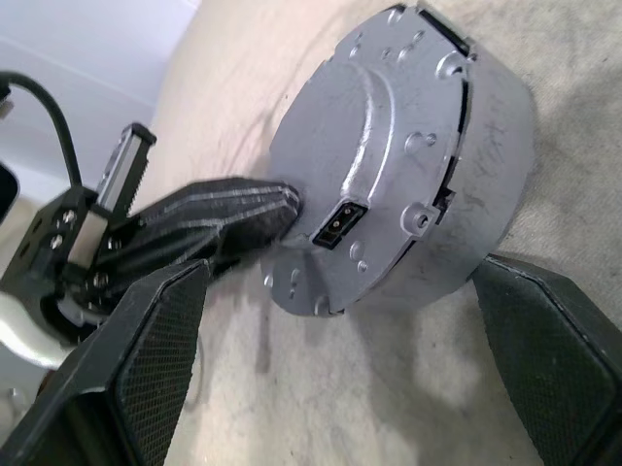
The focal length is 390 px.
[request] Give me the range from the camera to the motor housing at (428, 175). Give it in centimeters. Tell me briefly.
[reply] Roughly 8.3 centimeters from the viewpoint.
[request] Is the point at (278, 397) more remote from the camera than the point at (588, 28)? Return a boolean.
[reply] true
[request] Give the depth of the point at (246, 76) relative to the camera. Give it in centimeters. Tell me briefly.
[reply] Around 29.3 centimeters.
[request] How much further from the camera does the point at (27, 350) appear to be than the point at (578, 140) (centimeters)? Tell me briefly.
[reply] Close to 5.2 centimeters.
[request] Compared with the point at (76, 277), is the point at (373, 156) closer to the camera? Return a boolean.
[reply] true
